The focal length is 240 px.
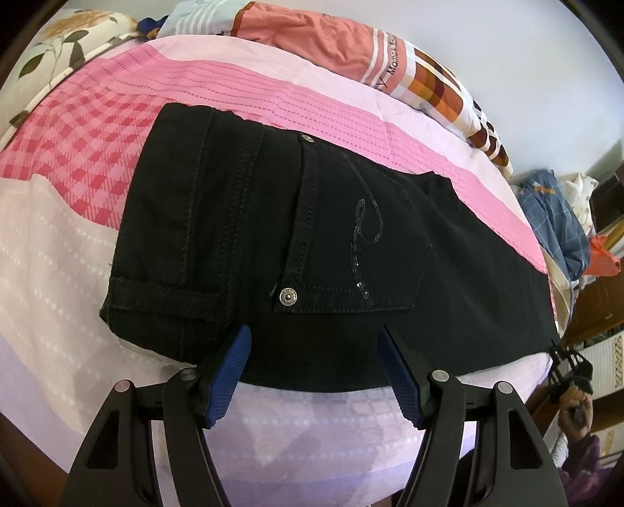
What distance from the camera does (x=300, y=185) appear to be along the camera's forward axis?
0.454 feet

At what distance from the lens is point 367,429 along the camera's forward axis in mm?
116

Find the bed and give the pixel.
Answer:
(78, 242)

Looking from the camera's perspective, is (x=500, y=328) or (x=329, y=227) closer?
(x=329, y=227)

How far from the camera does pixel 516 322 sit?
9.60 inches

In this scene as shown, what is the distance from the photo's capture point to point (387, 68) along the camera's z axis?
343 millimetres

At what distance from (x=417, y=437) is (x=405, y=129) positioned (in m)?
0.42

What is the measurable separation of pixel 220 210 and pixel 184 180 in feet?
0.09

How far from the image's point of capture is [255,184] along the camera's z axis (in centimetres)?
12.5

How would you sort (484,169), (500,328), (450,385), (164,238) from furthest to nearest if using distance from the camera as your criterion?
1. (484,169)
2. (500,328)
3. (164,238)
4. (450,385)

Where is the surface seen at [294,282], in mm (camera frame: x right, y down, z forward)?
(-10, 10, 128)

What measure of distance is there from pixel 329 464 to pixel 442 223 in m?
0.23

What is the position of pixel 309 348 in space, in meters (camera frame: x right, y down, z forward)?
(-0.002, 0.046, 0.126)

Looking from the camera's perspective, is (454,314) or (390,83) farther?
(390,83)

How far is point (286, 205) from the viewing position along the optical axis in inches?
5.18

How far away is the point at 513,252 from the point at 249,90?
0.48m

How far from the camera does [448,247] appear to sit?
0.714 feet

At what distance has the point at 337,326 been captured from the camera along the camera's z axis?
13.5cm
